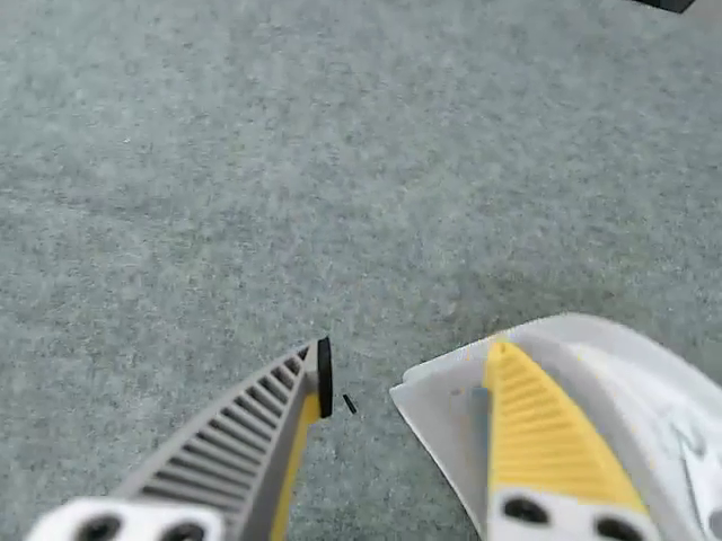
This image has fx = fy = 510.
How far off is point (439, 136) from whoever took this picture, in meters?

0.381 meters

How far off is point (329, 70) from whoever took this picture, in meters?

0.382 meters

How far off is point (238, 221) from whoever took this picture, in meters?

0.337 meters

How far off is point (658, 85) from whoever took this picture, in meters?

0.429 meters

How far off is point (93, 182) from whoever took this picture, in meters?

0.330 meters

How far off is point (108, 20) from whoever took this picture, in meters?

0.364 meters

